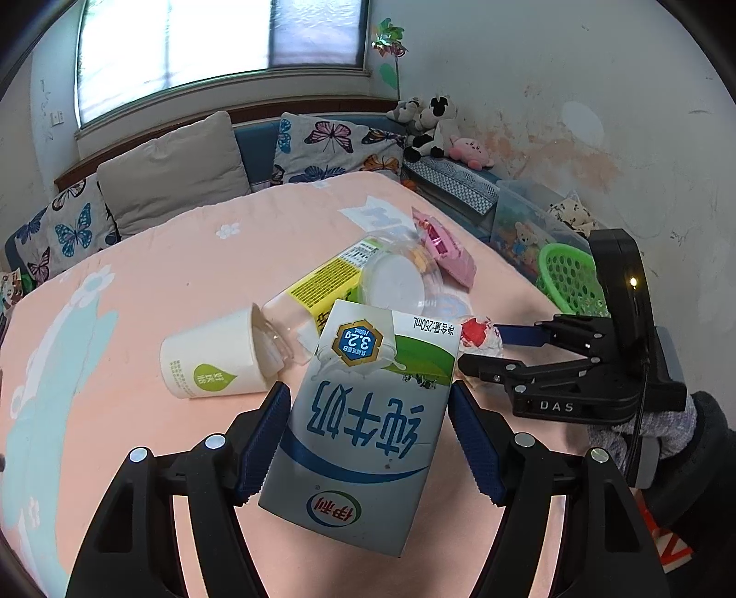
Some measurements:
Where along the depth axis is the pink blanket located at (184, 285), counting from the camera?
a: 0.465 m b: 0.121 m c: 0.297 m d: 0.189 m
c
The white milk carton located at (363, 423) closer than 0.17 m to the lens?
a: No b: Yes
b
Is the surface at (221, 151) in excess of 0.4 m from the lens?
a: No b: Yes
b
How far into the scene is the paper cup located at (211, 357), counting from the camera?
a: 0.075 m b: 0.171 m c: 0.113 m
b
